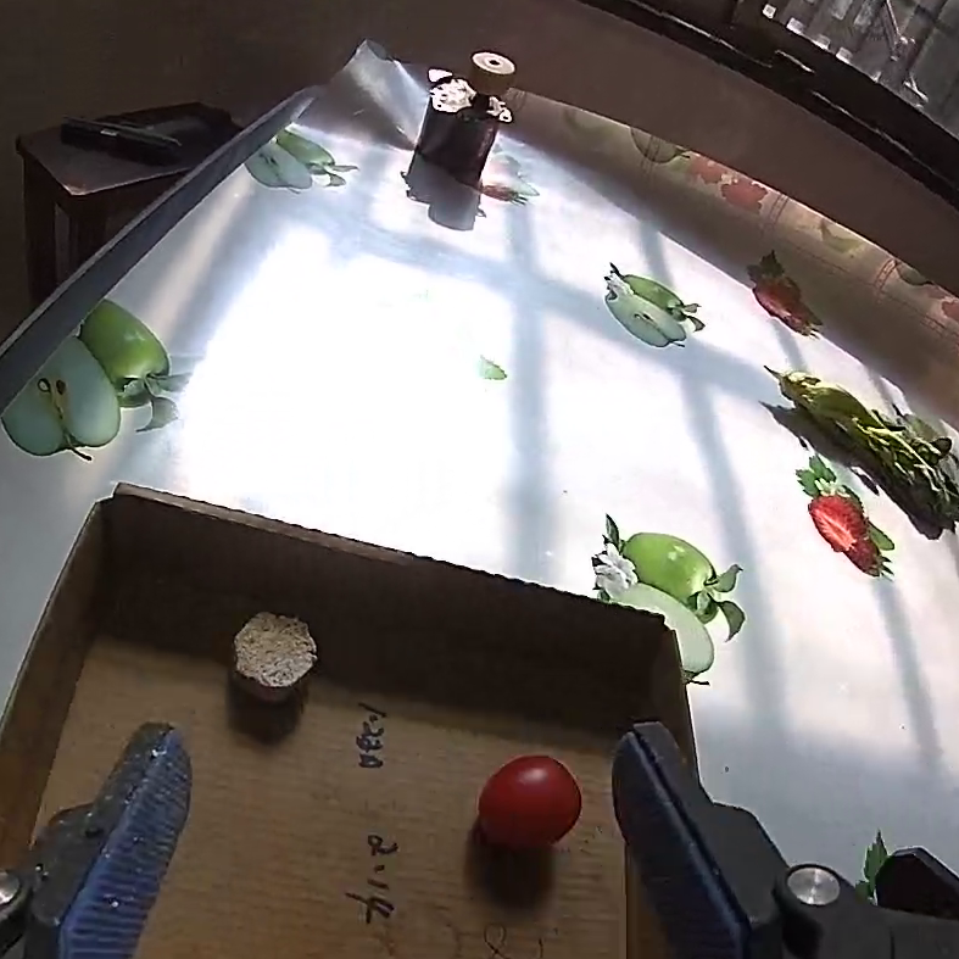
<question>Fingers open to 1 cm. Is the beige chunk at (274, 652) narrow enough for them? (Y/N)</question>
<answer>N</answer>
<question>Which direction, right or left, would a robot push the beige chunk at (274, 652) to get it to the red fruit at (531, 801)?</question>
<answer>right</answer>
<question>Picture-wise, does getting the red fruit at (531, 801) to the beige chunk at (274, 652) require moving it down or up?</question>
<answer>up</answer>
